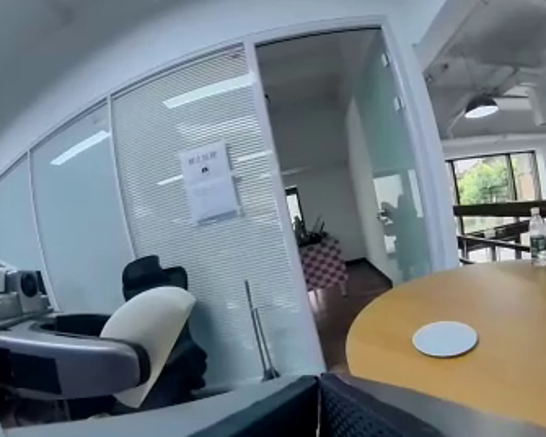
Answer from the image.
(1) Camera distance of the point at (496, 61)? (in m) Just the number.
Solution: 2.883
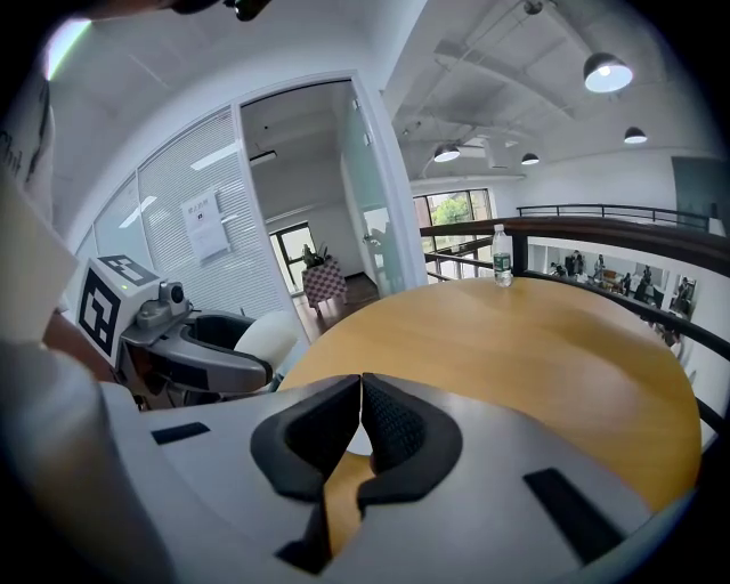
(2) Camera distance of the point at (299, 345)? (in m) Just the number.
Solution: 1.280
